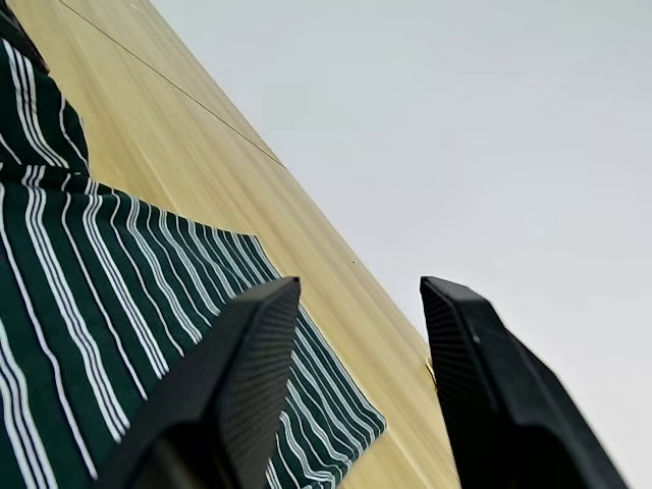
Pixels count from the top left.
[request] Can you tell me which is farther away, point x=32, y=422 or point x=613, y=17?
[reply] It would be point x=613, y=17.
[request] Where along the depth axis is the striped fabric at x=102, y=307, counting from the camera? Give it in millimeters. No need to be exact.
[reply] 176 mm.
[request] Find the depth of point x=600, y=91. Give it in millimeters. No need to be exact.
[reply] Its depth is about 549 mm.
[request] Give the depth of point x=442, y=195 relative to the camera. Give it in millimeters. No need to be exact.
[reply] Roughly 644 mm.
